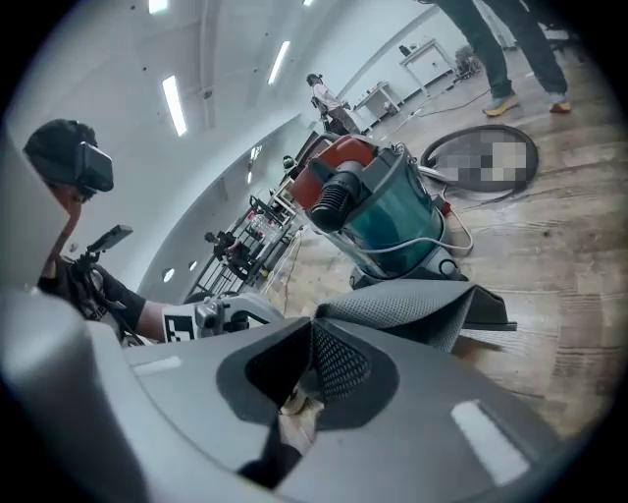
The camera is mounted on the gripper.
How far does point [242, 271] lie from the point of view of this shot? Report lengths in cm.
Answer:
230.3 cm or so.
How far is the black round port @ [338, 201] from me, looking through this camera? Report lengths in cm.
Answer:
19.7 cm from the camera.
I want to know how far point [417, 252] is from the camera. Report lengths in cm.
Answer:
About 31.3 cm from the camera.
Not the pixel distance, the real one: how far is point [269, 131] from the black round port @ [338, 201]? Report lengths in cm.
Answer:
Looks like 511.8 cm.
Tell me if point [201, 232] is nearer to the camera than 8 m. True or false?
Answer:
True
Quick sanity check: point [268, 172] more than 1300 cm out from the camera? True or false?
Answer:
False
